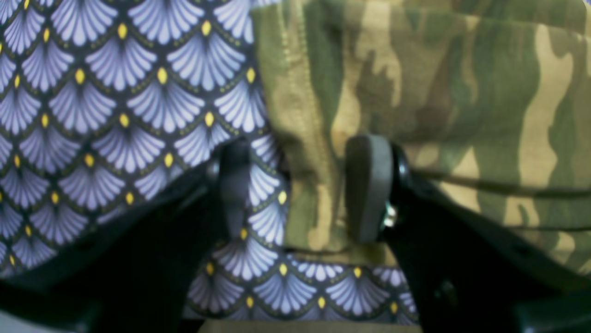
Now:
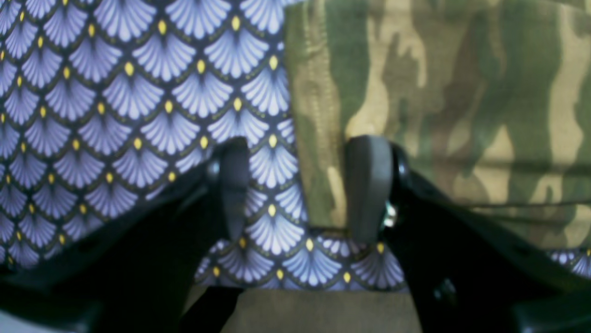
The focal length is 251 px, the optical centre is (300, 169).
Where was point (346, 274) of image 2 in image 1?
[321, 298]
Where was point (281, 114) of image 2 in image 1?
[257, 130]
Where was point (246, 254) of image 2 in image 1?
[214, 280]
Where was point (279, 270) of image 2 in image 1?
[249, 297]
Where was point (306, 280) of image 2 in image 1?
[278, 308]
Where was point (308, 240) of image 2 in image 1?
[282, 264]
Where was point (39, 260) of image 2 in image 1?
out of view
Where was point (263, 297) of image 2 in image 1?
hidden
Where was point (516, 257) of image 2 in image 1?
on the gripper
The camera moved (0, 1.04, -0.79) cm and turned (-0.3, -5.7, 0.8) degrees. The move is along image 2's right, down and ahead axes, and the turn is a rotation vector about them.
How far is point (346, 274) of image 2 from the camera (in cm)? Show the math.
Match in image 1: (321, 298)
Lens distortion: small
With the camera's turn undone = (321, 298) rotated by (0.3, 5.7, -0.8) degrees = (348, 298)
Disparity in y = 298 - 274 = 24 px
Pixels from centre = 298 - 169 = 129 px
Depth = (focal length * move down - pixels from centre * move ahead) / disparity = (251 * 1.04 - 129 * (-0.79)) / 24 = (261.04 - (-101.91)) / 24 = 362.95 / 24 = 15.1 cm
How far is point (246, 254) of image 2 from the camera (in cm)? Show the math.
Match in image 1: (214, 280)
Lens distortion: small
With the camera's turn undone = (214, 280) rotated by (0.3, 5.7, -0.8) degrees = (243, 276)
Disparity in y = 276 - 254 = 22 px
Pixels from centre = 276 - 169 = 107 px
Depth = (focal length * move down - pixels from centre * move ahead) / disparity = (251 * 1.04 - 107 * (-0.79)) / 22 = (261.04 - (-84.53)) / 22 = 345.57 / 22 = 15.7 cm
